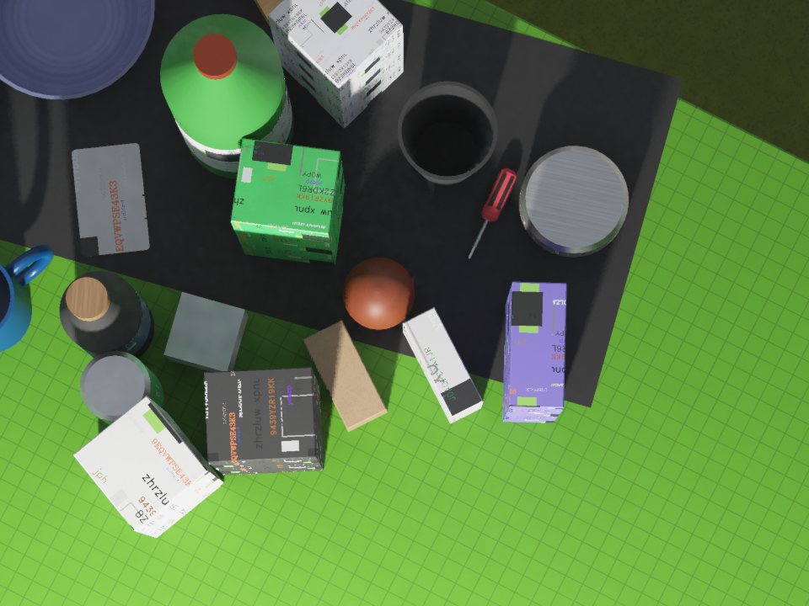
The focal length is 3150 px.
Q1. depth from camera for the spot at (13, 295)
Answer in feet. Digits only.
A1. 7.8

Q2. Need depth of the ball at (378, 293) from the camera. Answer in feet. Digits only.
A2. 8.0

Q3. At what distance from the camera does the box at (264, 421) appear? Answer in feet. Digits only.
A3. 7.5

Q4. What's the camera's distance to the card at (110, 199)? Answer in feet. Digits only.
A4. 8.2

